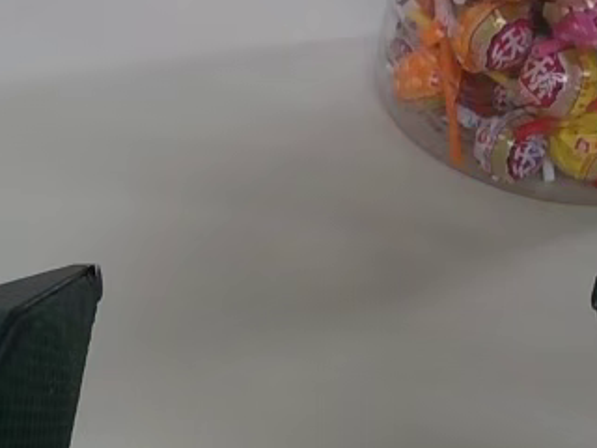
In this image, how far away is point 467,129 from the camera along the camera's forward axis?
226 mm

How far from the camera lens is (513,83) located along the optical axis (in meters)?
0.208

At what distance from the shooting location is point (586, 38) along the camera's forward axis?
0.618 feet

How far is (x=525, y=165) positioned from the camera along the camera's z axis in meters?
0.220

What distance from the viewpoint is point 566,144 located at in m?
0.212

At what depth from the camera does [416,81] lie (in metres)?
0.234

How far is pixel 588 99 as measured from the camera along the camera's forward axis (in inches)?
7.98

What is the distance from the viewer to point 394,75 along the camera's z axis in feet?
0.810
